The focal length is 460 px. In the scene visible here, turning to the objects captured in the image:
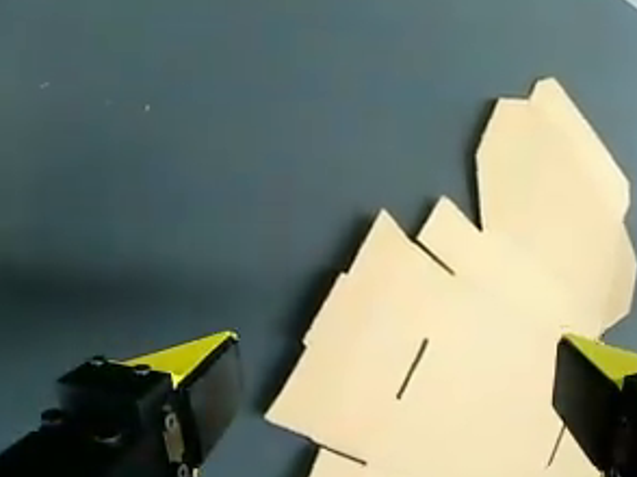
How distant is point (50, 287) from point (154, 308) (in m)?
0.06

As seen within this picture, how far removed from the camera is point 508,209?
0.33 m

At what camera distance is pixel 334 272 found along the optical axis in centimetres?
26.5

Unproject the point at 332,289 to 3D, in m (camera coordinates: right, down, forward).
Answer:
(0.007, 0.028, 0.253)

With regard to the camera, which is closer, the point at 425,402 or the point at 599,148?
the point at 425,402

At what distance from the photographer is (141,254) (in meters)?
0.22

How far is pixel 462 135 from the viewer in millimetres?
315

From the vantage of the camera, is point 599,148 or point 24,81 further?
point 599,148

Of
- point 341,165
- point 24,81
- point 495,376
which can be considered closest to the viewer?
point 24,81

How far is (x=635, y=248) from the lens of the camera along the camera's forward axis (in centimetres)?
42.3

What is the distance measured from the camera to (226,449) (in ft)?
0.75

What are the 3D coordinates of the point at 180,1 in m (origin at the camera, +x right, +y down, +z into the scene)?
(-0.085, -0.132, 0.232)

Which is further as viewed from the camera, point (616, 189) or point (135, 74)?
point (616, 189)

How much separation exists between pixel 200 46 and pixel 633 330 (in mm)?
496

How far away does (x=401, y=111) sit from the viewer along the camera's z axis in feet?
0.96

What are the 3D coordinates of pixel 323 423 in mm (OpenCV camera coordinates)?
(0, 107, 249)

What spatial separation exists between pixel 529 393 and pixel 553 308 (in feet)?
0.25

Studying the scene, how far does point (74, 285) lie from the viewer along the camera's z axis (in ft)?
0.67

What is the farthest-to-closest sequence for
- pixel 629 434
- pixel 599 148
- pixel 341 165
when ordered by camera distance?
pixel 599 148 > pixel 341 165 > pixel 629 434

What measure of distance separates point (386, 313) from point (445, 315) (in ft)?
0.16

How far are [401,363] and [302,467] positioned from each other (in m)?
0.09

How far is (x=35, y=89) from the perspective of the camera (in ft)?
0.65

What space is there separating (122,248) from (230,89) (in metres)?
0.10
